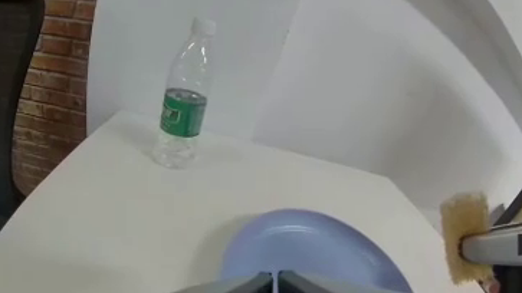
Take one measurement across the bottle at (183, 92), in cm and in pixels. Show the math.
Real span ≈ 5.6 cm
Edge pixels: (166, 89), (206, 97)
Apparent span = √((206 − 166)² + (97 − 89)²) = 41 px
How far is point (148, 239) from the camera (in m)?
0.224
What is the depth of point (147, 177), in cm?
30.4
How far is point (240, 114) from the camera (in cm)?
48.8
